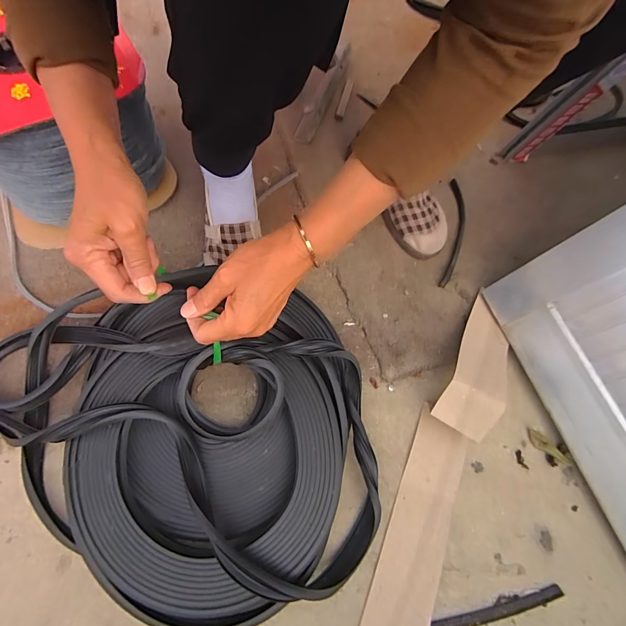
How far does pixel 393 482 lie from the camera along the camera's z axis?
46.3cm

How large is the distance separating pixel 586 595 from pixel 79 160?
27.70 inches

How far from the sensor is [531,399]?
0.524 metres

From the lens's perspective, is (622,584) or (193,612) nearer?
(193,612)

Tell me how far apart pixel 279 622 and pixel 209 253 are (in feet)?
1.515

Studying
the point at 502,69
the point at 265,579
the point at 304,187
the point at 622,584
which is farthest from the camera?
the point at 304,187

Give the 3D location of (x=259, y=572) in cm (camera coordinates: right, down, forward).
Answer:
(-5.5, 26.0, 35.3)

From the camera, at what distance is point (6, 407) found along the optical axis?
0.407 metres

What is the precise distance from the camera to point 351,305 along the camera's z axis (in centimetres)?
54.4

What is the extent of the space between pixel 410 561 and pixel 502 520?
0.436 feet

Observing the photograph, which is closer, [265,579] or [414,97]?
[414,97]

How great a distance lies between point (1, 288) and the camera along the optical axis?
1.615 ft

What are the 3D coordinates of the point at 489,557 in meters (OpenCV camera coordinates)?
(0.210, 0.294, 0.443)

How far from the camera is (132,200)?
0.284 m

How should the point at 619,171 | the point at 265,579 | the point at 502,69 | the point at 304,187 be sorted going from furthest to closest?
the point at 619,171 > the point at 304,187 > the point at 265,579 > the point at 502,69

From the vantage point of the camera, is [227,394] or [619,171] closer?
[227,394]

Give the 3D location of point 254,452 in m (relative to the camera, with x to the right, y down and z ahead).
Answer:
(-0.073, 0.171, 0.432)

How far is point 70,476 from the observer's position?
376mm

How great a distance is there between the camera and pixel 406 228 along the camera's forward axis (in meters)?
0.580

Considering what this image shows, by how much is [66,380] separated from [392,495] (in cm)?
44.2

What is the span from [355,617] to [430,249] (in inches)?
19.40

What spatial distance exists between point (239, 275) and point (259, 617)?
1.197 feet

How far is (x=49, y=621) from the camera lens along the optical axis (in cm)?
36.4
